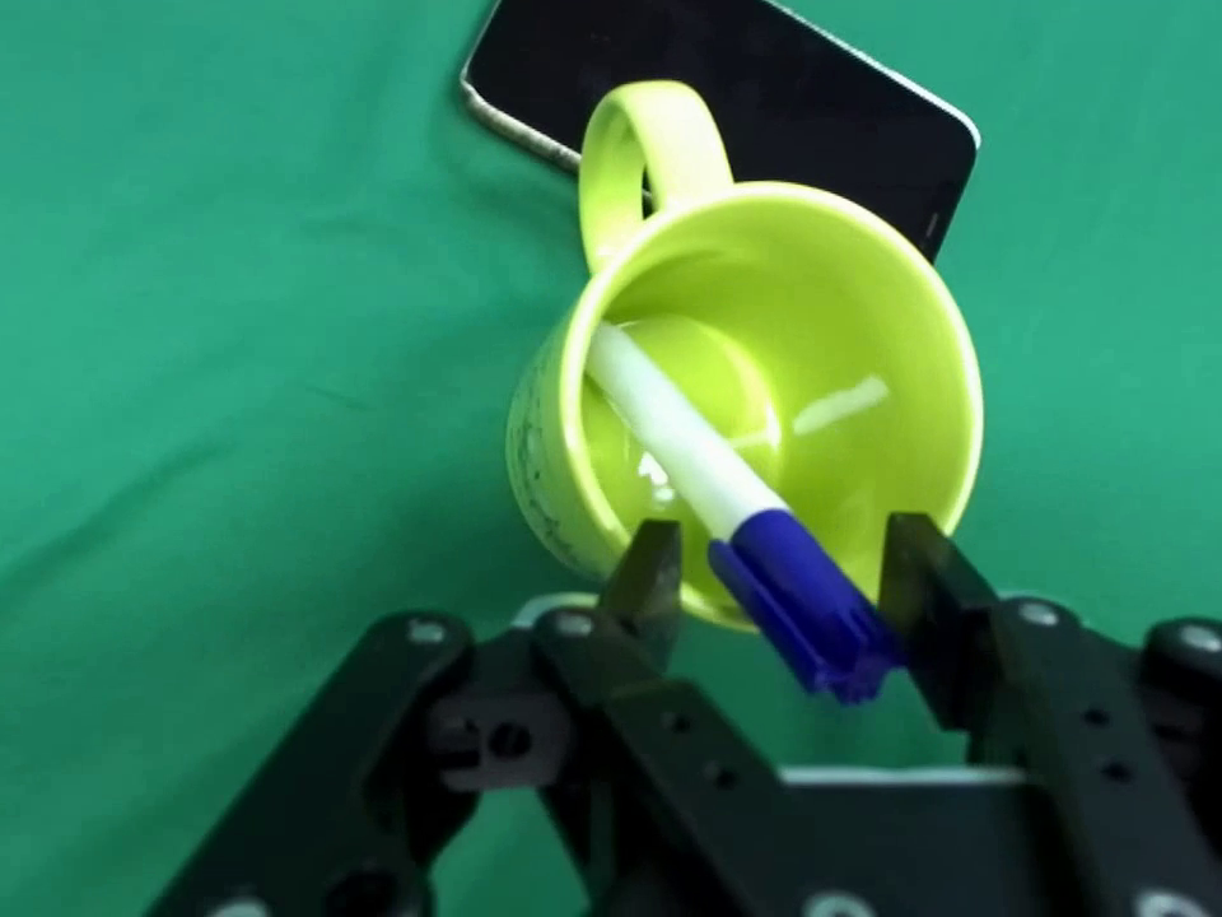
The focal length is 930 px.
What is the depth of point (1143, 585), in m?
0.299
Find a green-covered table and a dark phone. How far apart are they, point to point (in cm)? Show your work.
Green-covered table: at (116, 320), depth ≈ 23.7 cm
Dark phone: at (815, 116), depth ≈ 27.7 cm
Offset across the image ≈ 19.7 cm
Depth offset = 27.7 - 23.7 = 4.0 cm
Straight-line distance = √(offset across the image² + depth offset²) = √(19.7² + 4.0²) = 20.1 cm
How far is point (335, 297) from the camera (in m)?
0.249
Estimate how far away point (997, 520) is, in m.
0.289
